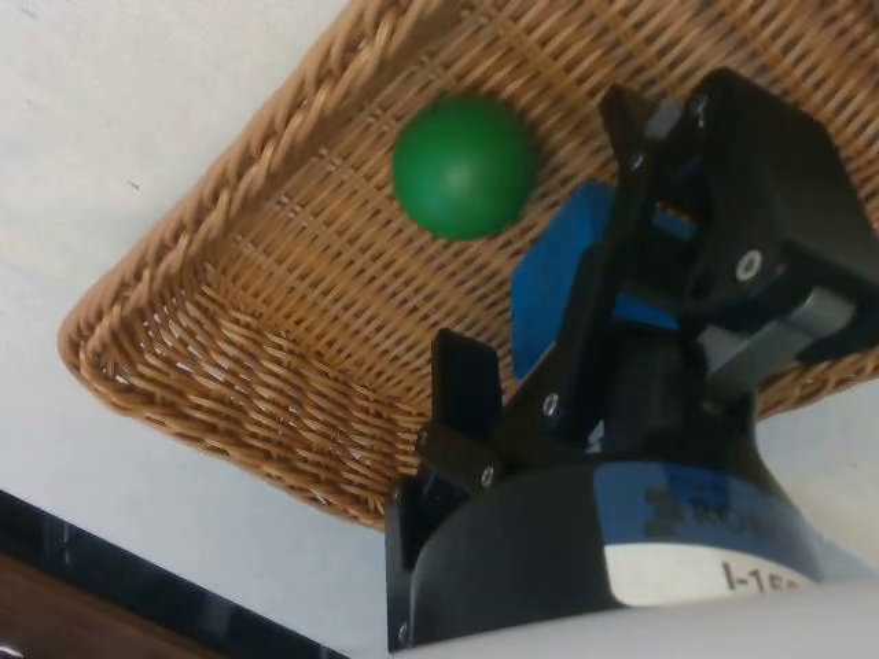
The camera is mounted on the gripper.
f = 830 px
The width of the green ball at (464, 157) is 4 cm.
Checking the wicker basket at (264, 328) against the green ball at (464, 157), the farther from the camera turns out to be the wicker basket.
